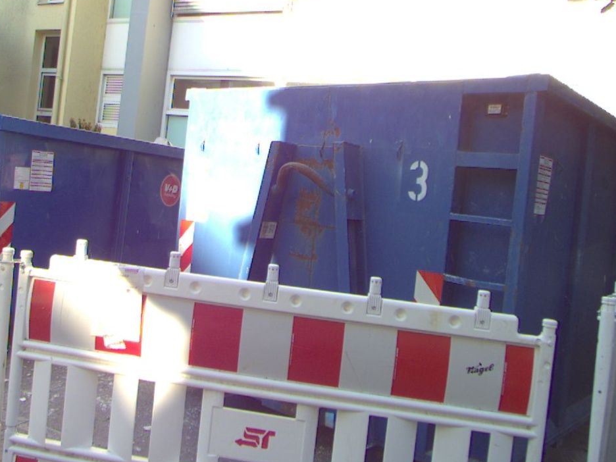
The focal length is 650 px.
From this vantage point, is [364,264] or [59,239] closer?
[364,264]

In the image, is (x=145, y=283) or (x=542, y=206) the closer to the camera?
(x=542, y=206)

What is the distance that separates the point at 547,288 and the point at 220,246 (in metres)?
1.96

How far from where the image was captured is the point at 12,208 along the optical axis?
4408mm

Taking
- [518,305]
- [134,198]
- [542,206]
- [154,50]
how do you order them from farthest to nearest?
1. [154,50]
2. [134,198]
3. [542,206]
4. [518,305]

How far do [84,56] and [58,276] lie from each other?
8.32m

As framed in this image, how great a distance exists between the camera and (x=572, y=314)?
401cm

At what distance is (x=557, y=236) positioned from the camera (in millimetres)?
3852

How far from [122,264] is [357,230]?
262 centimetres

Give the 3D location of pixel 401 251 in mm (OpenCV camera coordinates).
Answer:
(482, 102, 3578)

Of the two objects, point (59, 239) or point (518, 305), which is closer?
point (518, 305)

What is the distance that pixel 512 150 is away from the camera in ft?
11.2

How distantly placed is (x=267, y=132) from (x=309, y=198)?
1.70 ft

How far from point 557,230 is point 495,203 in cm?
53

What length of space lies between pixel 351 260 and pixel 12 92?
10865 mm

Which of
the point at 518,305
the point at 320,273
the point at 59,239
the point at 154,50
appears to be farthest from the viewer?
the point at 154,50

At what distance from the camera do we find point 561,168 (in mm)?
3596

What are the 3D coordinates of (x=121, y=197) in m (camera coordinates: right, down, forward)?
(-1.59, -0.27, 5.37)

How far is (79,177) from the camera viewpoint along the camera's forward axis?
493 centimetres

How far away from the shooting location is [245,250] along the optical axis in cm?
417

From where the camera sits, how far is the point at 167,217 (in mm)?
5964

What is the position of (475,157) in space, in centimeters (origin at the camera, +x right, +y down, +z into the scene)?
(81, -35, 336)

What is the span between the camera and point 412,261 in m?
3.54
